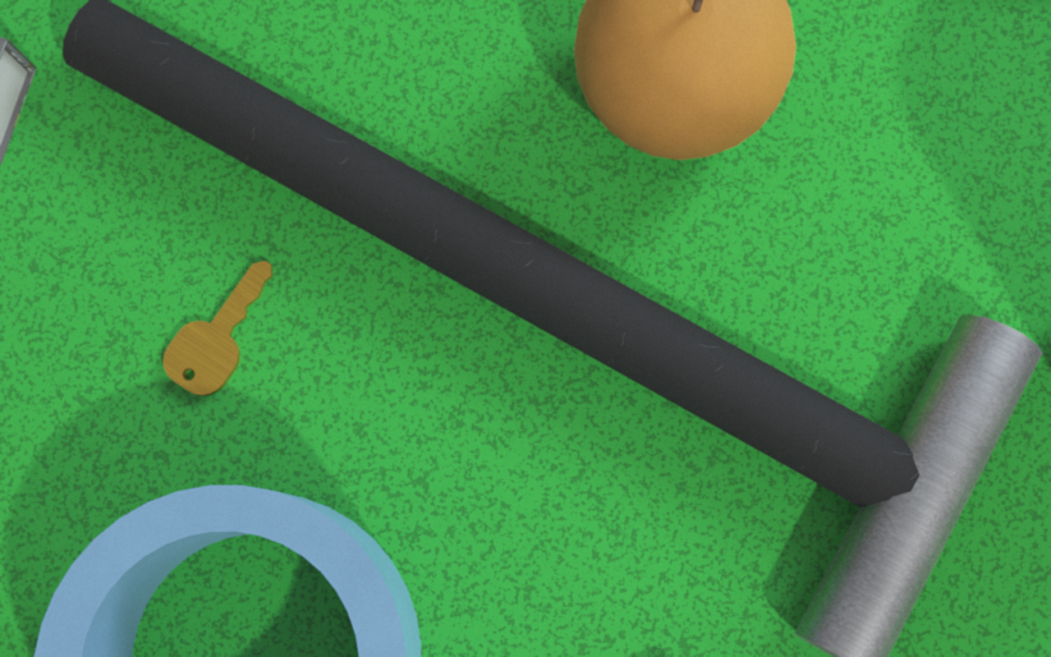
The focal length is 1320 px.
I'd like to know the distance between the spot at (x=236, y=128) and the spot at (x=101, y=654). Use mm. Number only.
161
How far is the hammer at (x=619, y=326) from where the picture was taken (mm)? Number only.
397
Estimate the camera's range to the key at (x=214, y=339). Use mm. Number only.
419
